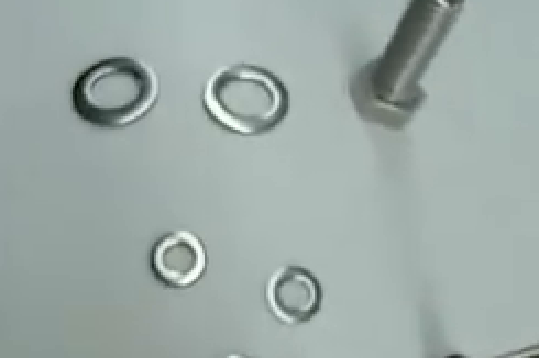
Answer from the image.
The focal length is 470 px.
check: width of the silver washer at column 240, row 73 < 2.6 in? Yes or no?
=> yes
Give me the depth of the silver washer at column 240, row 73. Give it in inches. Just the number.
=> 7.6
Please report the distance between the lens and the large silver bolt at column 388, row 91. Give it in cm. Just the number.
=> 17.8
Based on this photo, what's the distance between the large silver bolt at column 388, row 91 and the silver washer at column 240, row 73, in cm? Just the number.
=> 6.2
